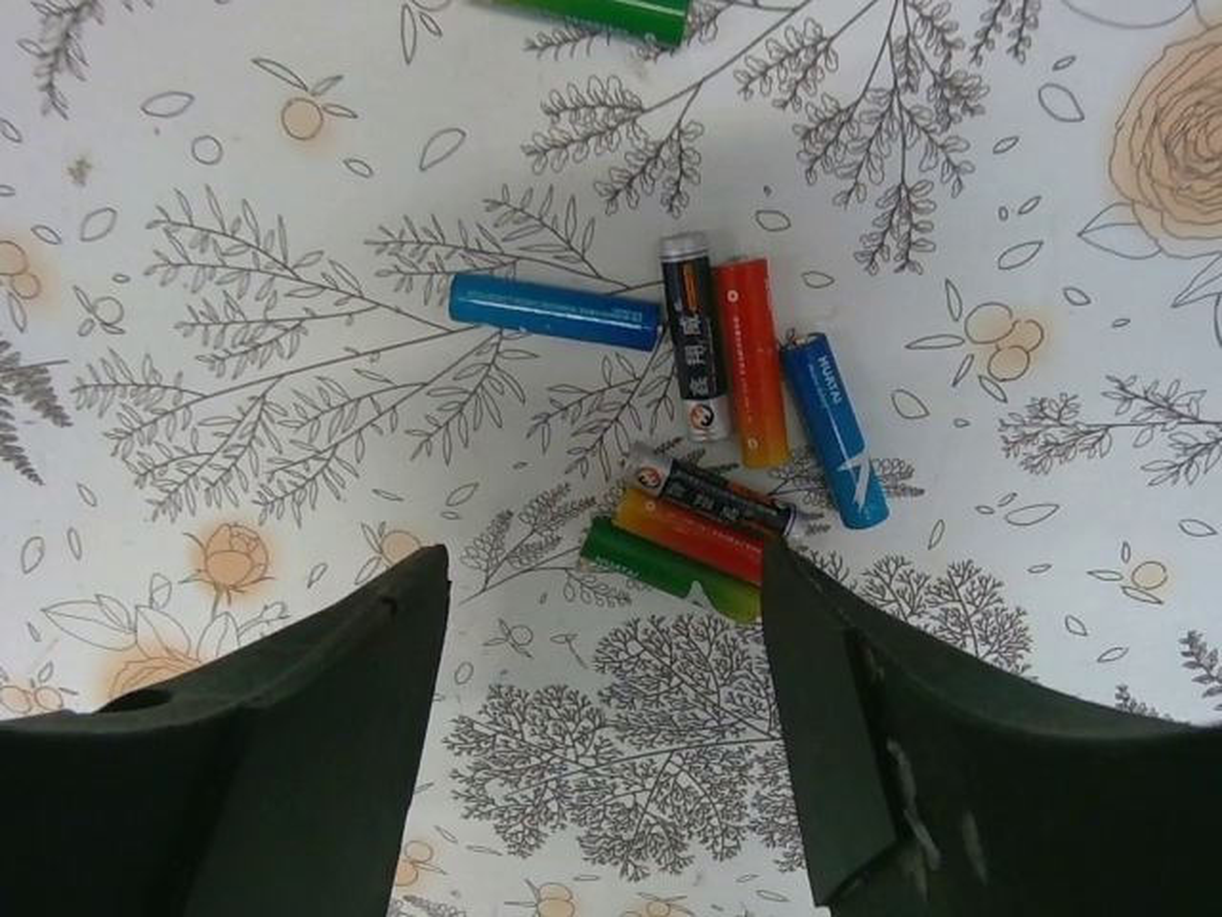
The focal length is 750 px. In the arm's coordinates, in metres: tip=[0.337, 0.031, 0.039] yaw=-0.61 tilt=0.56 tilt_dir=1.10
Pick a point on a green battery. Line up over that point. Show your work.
Green battery: pixel (613, 549)
Going straight down, the gripper lands at: (613, 525)
Gap right in the image ≈ 0.000 m
Gap up in the image ≈ -0.006 m
Image right, in the arm's axes = (cos(yaw), sin(yaw)) = (cos(-0.61), sin(-0.61)) = (0.820, -0.573)
Image up, in the arm's axes = (-sin(yaw), cos(yaw)) = (0.573, 0.820)
Move = gap right * image right + gap up * image up = 0.000 * (0.820, -0.573) + (-0.006) * (0.573, 0.820) = (-0.003, -0.005) m
New position = tip + move = (0.337, 0.031) + (-0.003, -0.005) = (0.334, 0.026) m
Length of the move = sqrt((-0.003)^2 + (-0.005)^2) = 0.006 m
Lined up already (within 0.02 m)? 0.006 < 0.02, so yes
